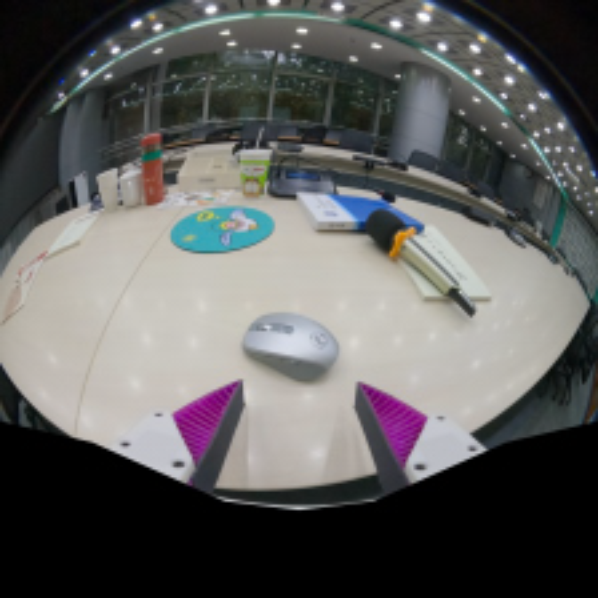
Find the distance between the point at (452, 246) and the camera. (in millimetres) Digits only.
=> 496
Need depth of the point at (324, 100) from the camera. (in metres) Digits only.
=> 3.741
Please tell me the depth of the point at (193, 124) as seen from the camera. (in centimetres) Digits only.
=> 345.4
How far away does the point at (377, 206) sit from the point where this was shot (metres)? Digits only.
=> 0.587
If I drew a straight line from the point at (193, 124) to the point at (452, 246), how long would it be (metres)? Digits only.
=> 5.298
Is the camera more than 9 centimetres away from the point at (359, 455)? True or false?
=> true
